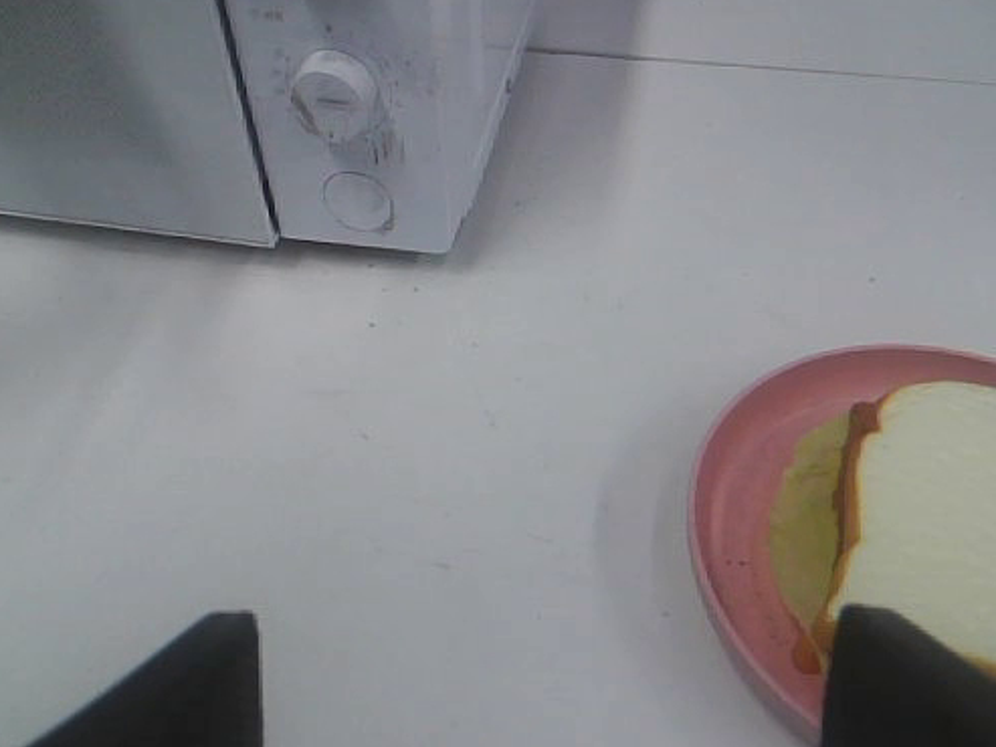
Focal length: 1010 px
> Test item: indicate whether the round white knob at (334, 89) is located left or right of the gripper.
left
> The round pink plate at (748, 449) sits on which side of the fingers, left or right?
From what I can see, right.
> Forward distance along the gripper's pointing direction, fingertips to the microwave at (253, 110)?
It's 40.4 centimetres.
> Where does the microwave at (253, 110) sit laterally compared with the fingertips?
Something like 12.9 centimetres to the left.
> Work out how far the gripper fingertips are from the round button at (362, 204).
I'd put it at 42.8 centimetres.
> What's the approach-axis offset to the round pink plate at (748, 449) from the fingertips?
Roughly 30.3 centimetres.
